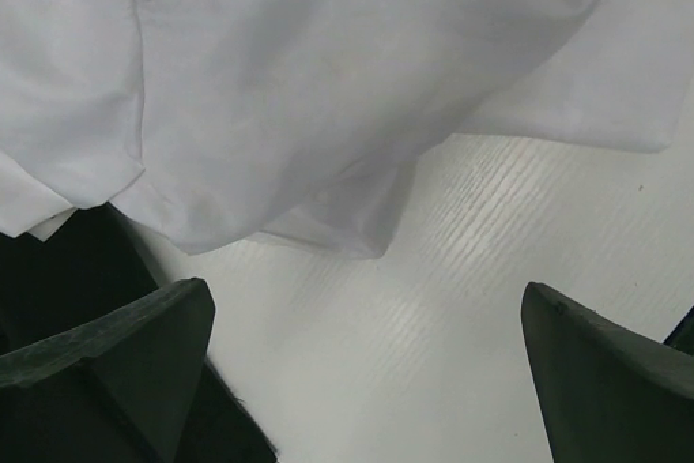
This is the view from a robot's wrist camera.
<question>Suppose you trimmed away the left half of the picture. Would most of the black garment at 22,267 remain?
(A) no
(B) yes</question>
<answer>A</answer>
<question>Would someone who claims the black garment at 22,267 lies left of the image centre be mistaken?
(A) no
(B) yes</question>
<answer>A</answer>
